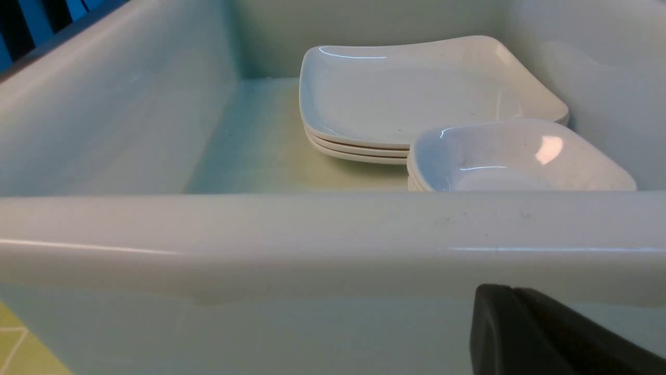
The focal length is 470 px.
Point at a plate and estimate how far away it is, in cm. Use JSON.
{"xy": [382, 92], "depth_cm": 49.1}
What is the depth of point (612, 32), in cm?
35.4
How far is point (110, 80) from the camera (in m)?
0.293
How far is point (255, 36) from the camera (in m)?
0.555
